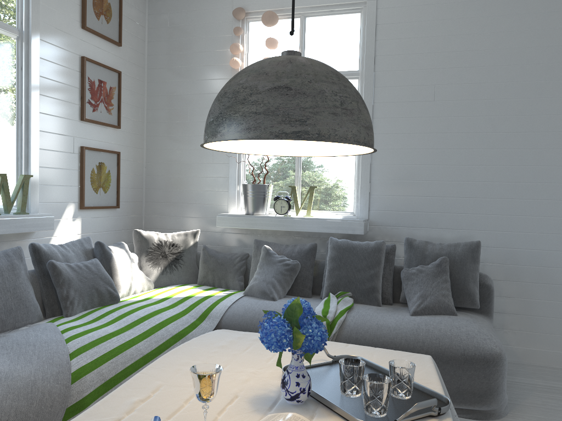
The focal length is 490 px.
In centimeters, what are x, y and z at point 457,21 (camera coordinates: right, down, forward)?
(161, -181, 443)

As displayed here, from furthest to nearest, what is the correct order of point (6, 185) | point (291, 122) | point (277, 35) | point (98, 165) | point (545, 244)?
1. point (277, 35)
2. point (98, 165)
3. point (545, 244)
4. point (6, 185)
5. point (291, 122)

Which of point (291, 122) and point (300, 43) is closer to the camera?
point (291, 122)

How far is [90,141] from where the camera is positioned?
459 cm

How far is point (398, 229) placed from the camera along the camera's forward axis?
466 centimetres

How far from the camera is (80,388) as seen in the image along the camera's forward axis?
2481mm

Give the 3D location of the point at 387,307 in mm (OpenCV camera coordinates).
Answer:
(887, 735, 4063)

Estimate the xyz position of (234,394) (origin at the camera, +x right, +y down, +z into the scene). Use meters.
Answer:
(-0.17, 0.63, 1.75)

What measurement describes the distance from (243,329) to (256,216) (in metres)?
1.39

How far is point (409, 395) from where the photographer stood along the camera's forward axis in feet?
5.67

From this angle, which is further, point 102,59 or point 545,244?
point 102,59

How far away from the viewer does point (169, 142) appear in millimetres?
5358

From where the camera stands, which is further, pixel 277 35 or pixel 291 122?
pixel 277 35

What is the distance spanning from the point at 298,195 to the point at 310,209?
0.86ft

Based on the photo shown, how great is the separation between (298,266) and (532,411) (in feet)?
6.79

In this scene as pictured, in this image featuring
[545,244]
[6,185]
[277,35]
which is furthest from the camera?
[277,35]

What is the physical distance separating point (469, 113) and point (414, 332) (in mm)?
2169

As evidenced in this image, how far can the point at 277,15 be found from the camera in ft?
16.3

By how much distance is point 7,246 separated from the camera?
374 centimetres

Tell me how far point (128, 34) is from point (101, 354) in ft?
11.8

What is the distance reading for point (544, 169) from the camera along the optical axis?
14.0 ft

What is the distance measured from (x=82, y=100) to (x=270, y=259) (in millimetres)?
2248

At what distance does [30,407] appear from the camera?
86.6 inches
